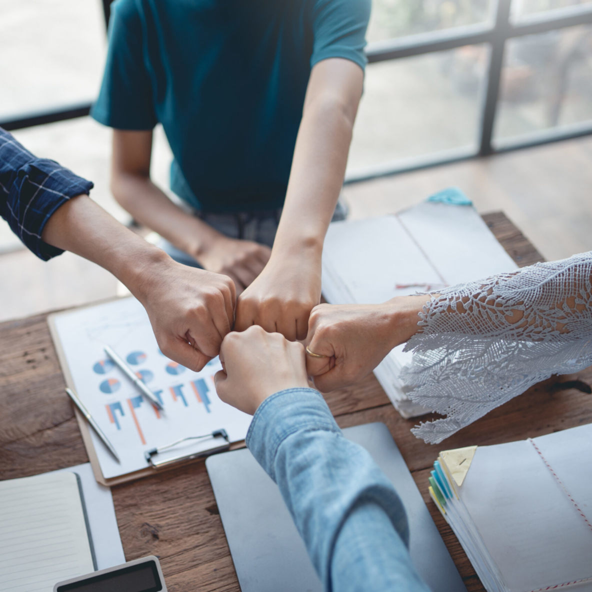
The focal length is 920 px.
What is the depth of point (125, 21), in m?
1.536
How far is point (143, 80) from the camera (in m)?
1.590
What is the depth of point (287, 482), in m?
0.997
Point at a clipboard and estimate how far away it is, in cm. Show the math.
Location: (86, 425)
Opposite edges: (47, 317), (163, 472)
Size in the image = sqrt((163 - 47)^2 + (472 - 317)^2) = 194 px
Physical size ≈ 25.7 cm
Distance = focal length * physical size / size in the image = 920 * 25.7 / 194 = 121.9 cm
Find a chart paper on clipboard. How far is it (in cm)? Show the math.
Location: (126, 398)
Opposite edges: (58, 313), (206, 450)
Size in the image = sqrt((206 - 58)^2 + (450 - 313)^2) = 202 px
Physical size ≈ 28.7 cm
Distance = focal length * physical size / size in the image = 920 * 28.7 / 202 = 130.7 cm
